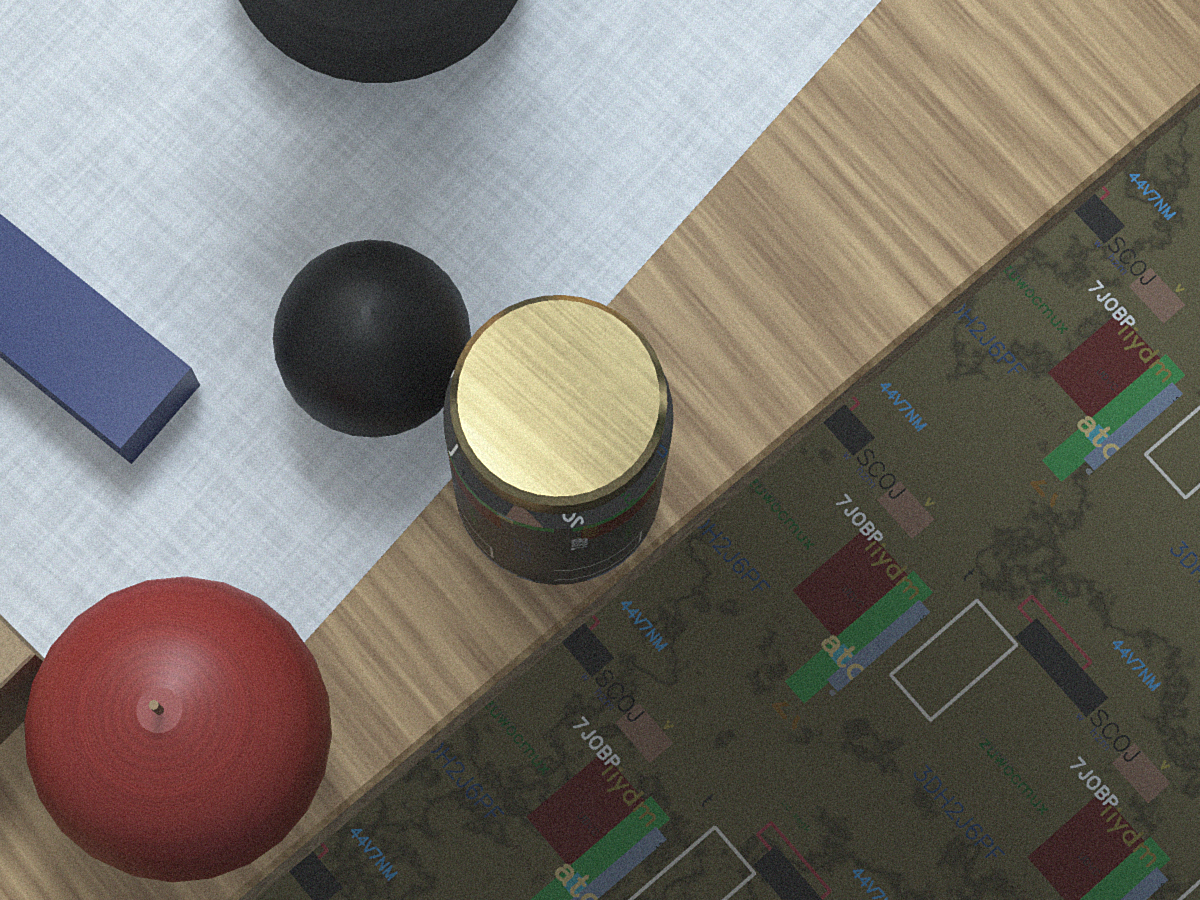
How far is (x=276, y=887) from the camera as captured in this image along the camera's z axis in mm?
1607

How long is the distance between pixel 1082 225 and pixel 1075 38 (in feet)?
2.945

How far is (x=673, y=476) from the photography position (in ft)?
2.601

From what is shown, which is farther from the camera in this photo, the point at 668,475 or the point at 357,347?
the point at 668,475

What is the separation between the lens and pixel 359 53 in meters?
0.791

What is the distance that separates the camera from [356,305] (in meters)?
0.744

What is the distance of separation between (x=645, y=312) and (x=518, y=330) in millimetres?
120

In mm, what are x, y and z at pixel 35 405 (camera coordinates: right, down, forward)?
(-167, -13, 794)

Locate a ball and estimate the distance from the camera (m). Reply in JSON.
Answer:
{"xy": [370, 338], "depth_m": 0.743}

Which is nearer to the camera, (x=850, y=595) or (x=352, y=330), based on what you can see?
(x=352, y=330)

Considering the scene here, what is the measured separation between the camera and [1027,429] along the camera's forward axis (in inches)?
66.08

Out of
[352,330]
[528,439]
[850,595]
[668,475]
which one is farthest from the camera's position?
[850,595]

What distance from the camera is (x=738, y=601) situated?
1651 millimetres

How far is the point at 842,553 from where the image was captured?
1659 mm

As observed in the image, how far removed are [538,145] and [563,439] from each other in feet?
0.524

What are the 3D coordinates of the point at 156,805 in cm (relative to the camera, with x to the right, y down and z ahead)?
(-11.5, 9.2, 69.8)

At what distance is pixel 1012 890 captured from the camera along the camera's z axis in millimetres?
1614

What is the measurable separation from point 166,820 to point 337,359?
13.6cm
